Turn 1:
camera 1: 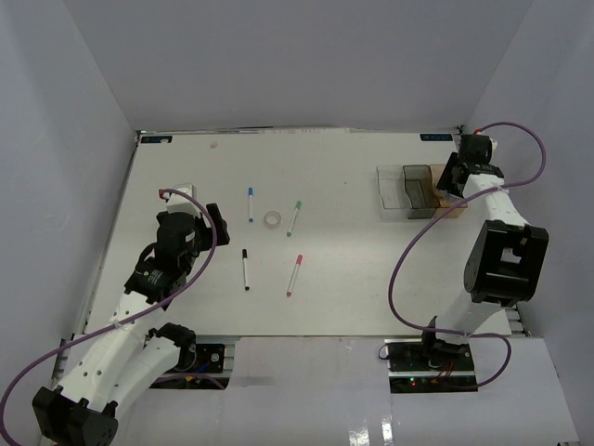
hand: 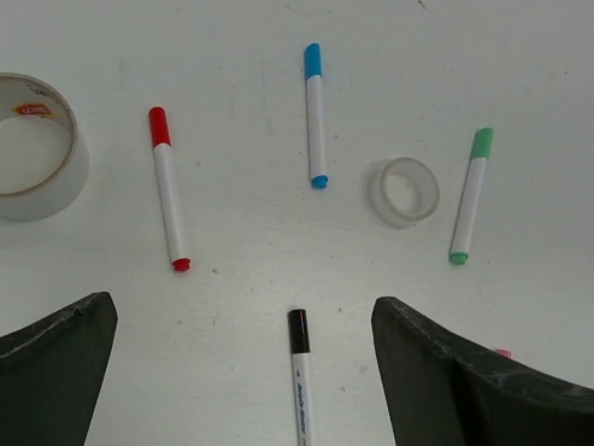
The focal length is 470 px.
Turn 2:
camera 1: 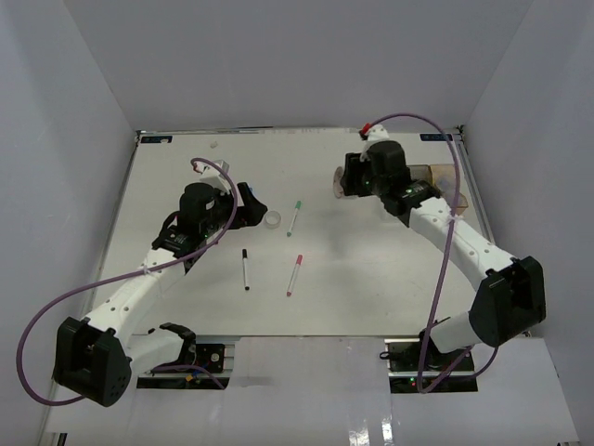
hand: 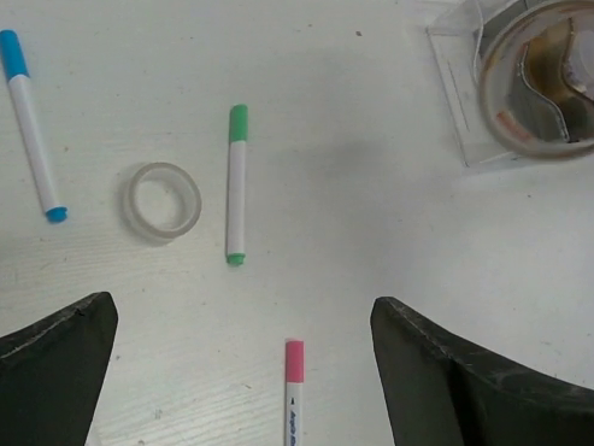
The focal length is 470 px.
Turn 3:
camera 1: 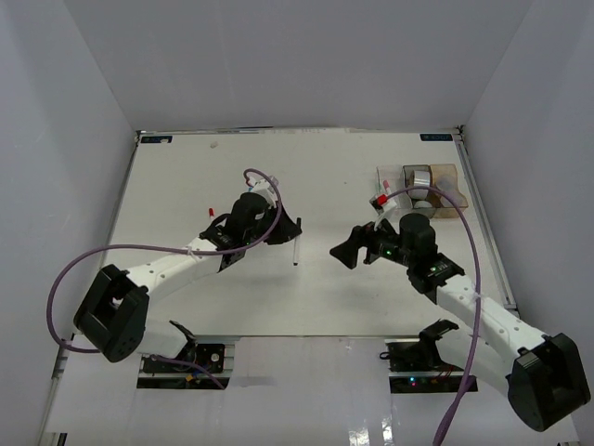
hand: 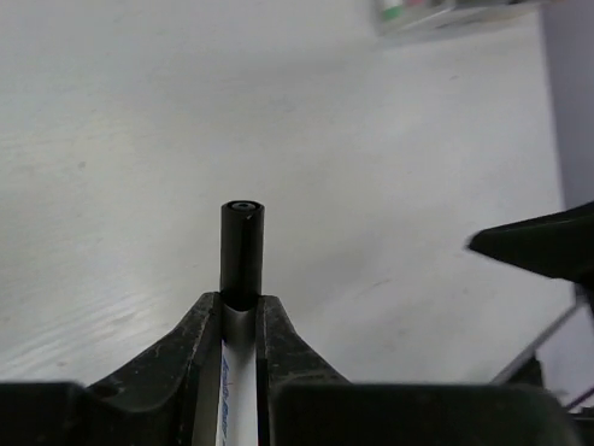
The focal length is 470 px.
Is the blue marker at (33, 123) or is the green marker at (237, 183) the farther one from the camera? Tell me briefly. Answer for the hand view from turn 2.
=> I'd go with the green marker.
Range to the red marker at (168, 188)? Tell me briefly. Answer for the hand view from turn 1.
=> Depth: 13.0 in.
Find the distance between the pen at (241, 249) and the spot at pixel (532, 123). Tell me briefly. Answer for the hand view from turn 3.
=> Approximately 21.3 in.
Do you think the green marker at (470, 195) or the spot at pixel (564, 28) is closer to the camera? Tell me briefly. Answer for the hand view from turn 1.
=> The green marker at (470, 195) is closer to the camera.
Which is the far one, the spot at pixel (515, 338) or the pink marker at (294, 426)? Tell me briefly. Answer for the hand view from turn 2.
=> The spot at pixel (515, 338), by depth.
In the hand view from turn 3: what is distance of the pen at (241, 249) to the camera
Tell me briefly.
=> It's 5.1 in away.
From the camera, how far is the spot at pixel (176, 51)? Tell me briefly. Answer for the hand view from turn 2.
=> Roughly 13.9 in from the viewpoint.
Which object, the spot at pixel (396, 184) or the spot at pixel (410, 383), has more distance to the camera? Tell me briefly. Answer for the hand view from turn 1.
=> The spot at pixel (396, 184) is further away.
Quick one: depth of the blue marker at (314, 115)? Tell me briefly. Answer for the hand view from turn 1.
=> Its depth is about 14.8 in.
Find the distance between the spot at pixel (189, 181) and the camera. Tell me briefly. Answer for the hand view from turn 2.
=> 12.5 in.
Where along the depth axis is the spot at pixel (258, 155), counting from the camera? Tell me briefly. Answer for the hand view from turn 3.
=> About 12.2 in.
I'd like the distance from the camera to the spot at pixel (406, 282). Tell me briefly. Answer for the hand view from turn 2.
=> Roughly 16.8 in from the viewpoint.
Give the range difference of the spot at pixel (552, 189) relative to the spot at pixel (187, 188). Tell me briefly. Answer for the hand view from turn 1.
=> Estimated 3.2 in.
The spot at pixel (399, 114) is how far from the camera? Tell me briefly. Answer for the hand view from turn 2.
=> About 18.4 in.
